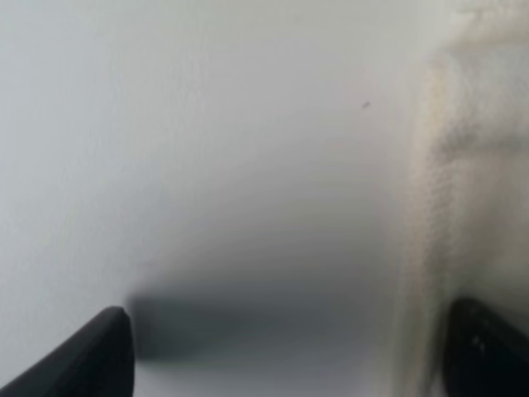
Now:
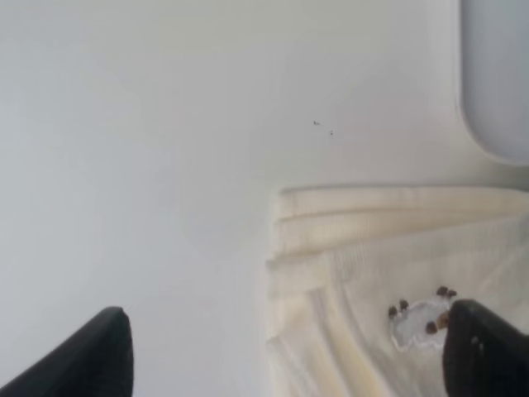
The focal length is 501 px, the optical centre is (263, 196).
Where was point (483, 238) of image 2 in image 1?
out of view
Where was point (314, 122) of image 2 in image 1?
out of view
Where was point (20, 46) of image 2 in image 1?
out of view
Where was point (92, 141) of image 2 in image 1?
out of view
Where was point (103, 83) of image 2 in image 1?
out of view
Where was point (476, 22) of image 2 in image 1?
out of view
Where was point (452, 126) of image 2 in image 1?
out of view
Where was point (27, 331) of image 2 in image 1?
out of view
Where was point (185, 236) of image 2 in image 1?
[205, 17]
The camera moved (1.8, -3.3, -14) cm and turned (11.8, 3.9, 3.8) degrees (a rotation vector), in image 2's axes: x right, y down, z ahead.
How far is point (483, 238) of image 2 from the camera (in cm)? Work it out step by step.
In image 1: out of view, so can't triangulate
Depth by eye ≈ 25.3 cm
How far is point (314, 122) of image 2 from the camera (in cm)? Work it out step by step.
In image 1: out of view, so can't triangulate
Depth by eye ≈ 24.3 cm
